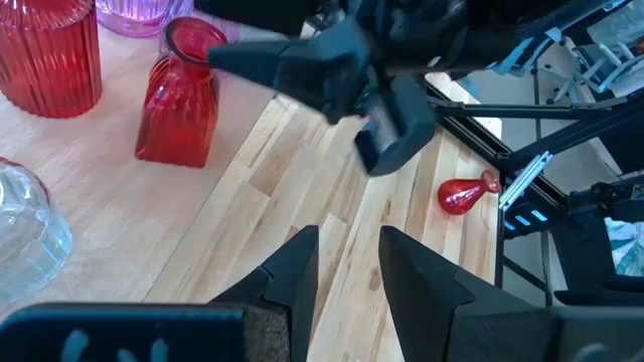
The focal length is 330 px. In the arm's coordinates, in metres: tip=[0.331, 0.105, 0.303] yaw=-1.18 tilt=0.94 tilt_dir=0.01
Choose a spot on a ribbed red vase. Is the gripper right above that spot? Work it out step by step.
Ribbed red vase: at (50, 64)
Going straight down, the gripper lands at: (205, 322)
Error right in the picture ≈ -0.142 m
Error up in the picture ≈ 0.119 m
Picture right, in the arm's axes = (cos(yaw), sin(yaw)) = (cos(-1.18), sin(-1.18)) = (0.381, -0.925)
Picture up, in the arm's axes = (-sin(yaw), cos(yaw)) = (0.925, 0.381)
Move = error right · picture right + error up · picture up = -0.142 · (0.381, -0.925) + 0.119 · (0.925, 0.381) = (0.056, 0.177) m
Goal = tip + move = (0.331, 0.105) + (0.056, 0.177) = (0.387, 0.282) m
Length of the move = √(0.056² + 0.177²) = 0.186 m
Lined up (within 0.02 m)? 0.186 ≥ 0.02, so no
